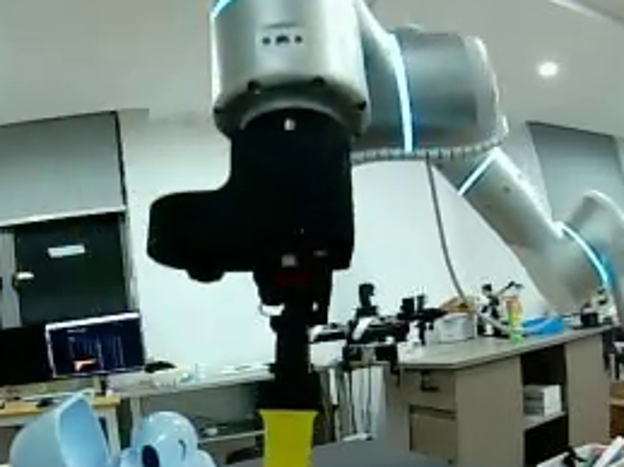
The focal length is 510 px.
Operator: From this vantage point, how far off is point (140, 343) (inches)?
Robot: Roughly 100.8 inches.
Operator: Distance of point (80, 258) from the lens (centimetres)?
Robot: Estimated at 292.0 centimetres.
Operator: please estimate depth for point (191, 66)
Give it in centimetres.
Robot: The camera is 281.1 centimetres from point (191, 66).
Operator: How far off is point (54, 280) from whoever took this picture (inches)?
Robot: Its depth is about 111.5 inches.
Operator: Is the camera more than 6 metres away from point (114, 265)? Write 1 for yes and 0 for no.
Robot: 0
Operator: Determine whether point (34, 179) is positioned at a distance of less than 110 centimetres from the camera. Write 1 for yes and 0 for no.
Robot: 0
